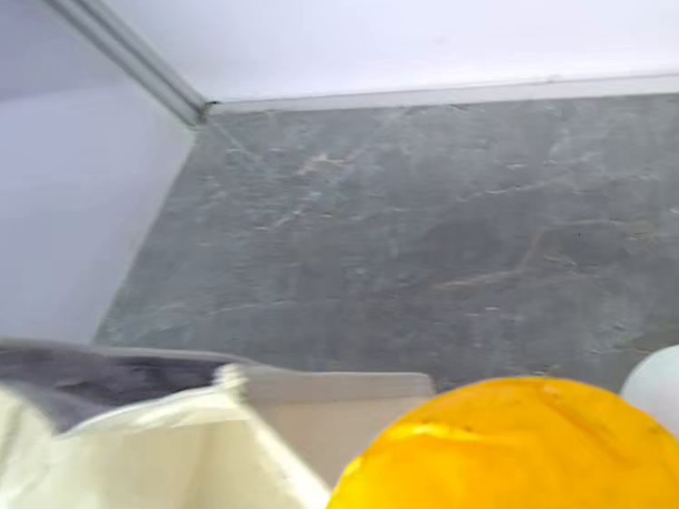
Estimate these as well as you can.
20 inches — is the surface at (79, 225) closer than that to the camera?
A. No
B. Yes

A.

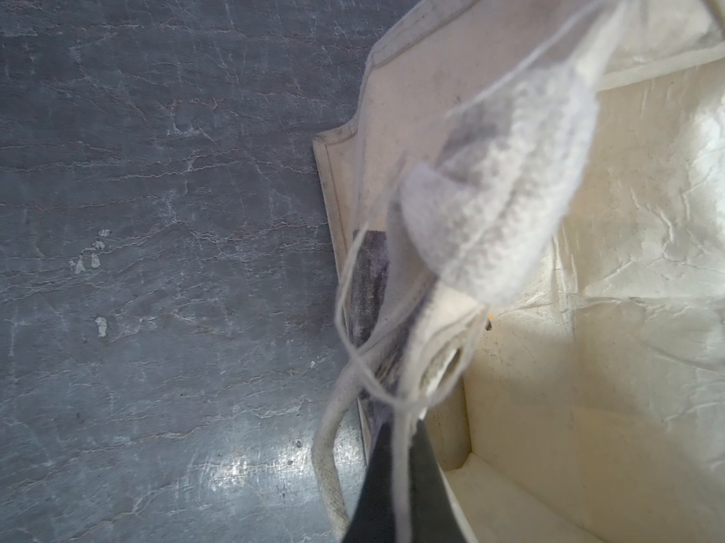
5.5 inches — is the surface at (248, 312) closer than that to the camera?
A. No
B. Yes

A.

